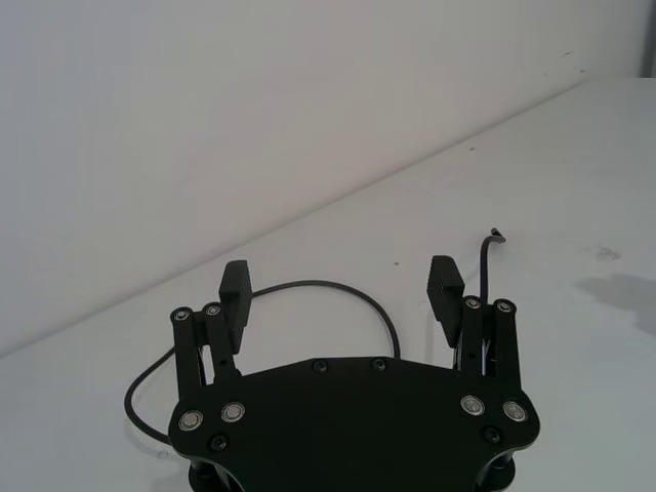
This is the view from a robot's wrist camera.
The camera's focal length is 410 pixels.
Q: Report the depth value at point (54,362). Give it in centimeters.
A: It's 42.3 cm away.
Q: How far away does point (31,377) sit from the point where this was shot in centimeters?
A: Maybe 41.3 cm.
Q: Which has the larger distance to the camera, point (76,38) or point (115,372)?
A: Point (115,372) is the more distant one.
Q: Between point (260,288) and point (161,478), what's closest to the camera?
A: point (161,478)
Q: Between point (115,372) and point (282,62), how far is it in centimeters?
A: I'd say 38.8 cm.
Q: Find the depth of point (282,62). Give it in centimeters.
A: Maybe 47.3 cm.
